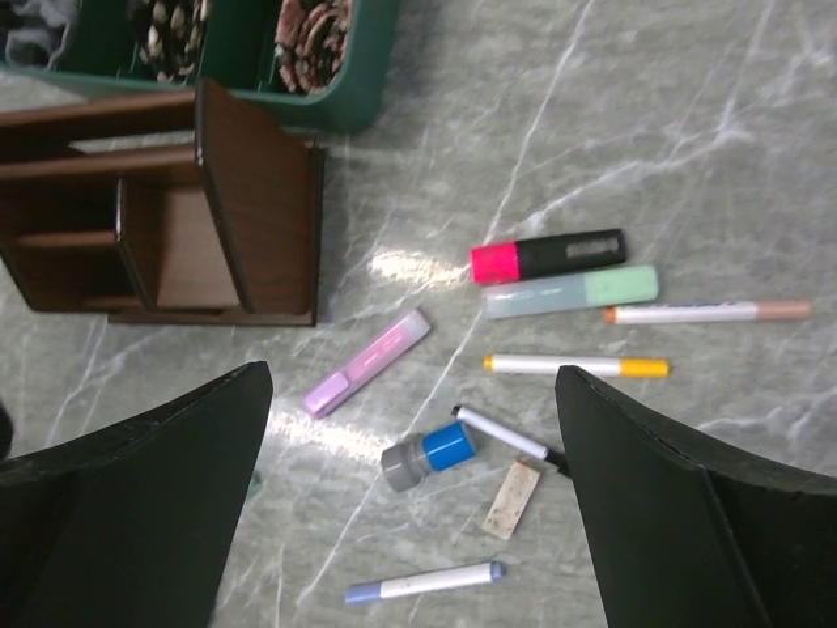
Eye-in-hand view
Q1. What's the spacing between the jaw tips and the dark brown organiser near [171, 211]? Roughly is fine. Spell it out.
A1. two hundred seventy-one millimetres

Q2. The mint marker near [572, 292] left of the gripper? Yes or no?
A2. no

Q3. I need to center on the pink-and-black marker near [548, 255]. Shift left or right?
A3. right

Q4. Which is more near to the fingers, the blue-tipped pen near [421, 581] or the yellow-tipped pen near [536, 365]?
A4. the yellow-tipped pen

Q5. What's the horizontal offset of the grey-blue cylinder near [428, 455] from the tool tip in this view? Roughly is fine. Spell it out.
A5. right by five millimetres

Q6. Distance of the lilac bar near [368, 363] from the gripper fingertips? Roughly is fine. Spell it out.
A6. two hundred forty-one millimetres

